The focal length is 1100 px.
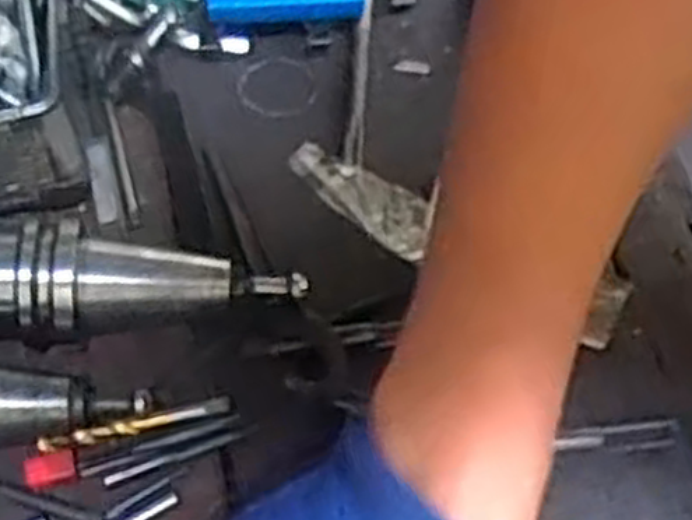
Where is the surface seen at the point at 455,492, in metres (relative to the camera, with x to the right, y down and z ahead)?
(0.031, 0.067, 0.316)

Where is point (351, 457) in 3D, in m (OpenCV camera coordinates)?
(0.002, 0.062, 0.343)

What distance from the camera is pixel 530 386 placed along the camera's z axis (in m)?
0.329

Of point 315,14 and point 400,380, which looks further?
point 315,14

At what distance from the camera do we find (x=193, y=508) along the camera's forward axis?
0.464 metres

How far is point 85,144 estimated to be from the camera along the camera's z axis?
1.818ft

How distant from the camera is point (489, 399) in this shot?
0.324 meters

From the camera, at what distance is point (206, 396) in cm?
49.3

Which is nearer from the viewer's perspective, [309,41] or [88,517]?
[88,517]

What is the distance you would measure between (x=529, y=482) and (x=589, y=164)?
10.8cm

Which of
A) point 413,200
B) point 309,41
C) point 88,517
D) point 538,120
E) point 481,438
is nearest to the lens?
point 481,438

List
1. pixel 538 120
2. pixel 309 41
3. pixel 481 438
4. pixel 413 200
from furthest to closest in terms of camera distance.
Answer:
pixel 309 41
pixel 413 200
pixel 538 120
pixel 481 438

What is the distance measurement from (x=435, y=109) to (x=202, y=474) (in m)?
0.236

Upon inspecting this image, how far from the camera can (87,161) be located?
1.804 feet

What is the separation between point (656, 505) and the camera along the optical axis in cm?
47.3

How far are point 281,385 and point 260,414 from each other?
0.057 feet

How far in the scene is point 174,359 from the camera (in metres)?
0.498

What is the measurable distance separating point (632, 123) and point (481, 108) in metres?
0.049

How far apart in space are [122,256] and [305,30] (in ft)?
0.609

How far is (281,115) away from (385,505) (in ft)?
1.022

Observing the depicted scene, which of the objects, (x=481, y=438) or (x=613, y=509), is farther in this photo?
(x=613, y=509)

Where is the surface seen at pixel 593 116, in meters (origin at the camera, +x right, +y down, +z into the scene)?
(0.079, -0.046, 0.366)

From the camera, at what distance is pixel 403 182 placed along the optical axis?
1.853 feet
